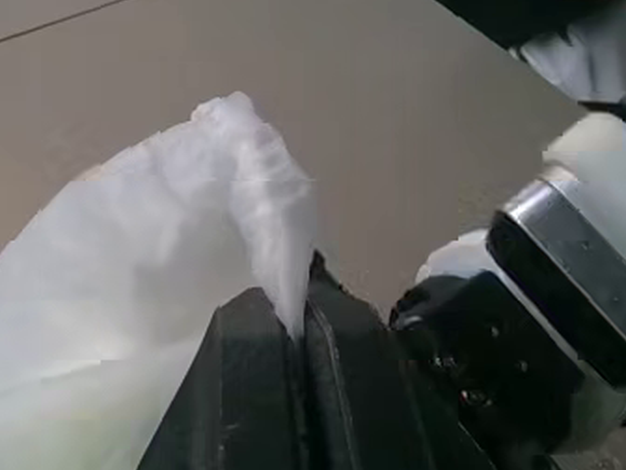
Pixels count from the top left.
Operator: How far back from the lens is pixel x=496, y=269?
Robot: Pixel x=496, y=269 sits 14.1 centimetres from the camera.
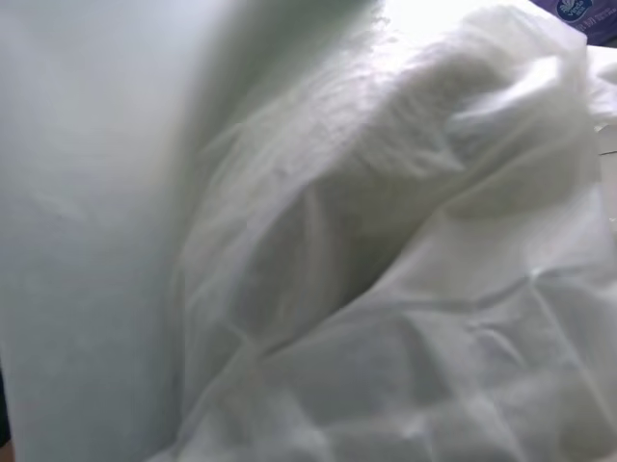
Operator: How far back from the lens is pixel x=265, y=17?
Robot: Pixel x=265, y=17 sits 20.3 centimetres from the camera.
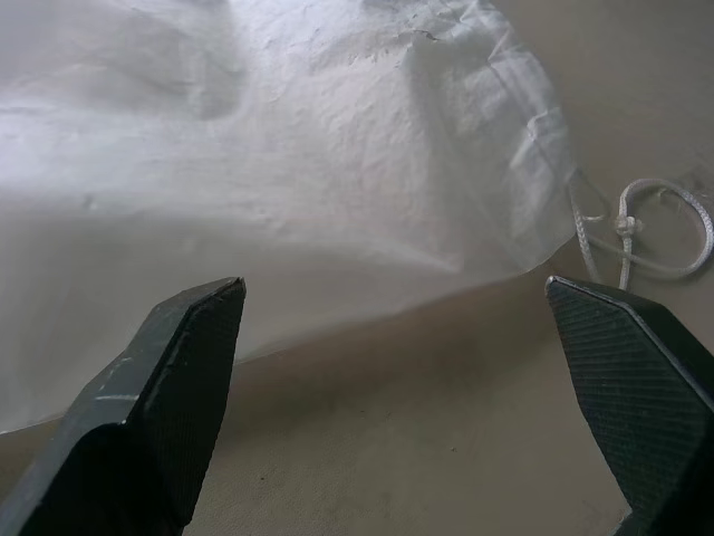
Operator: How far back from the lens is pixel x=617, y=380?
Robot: Pixel x=617, y=380 sits 7.4 centimetres from the camera.
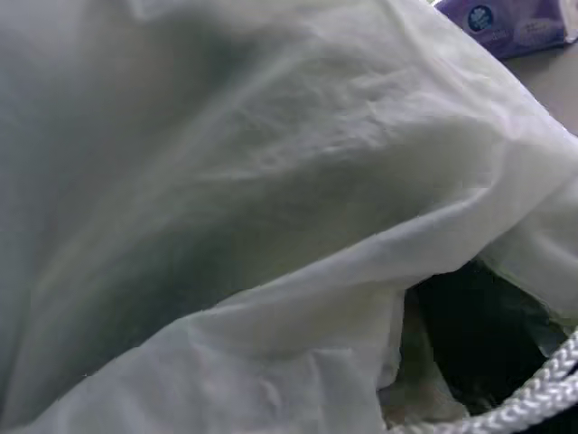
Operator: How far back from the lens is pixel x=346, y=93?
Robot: Pixel x=346, y=93 sits 8.2 centimetres from the camera.
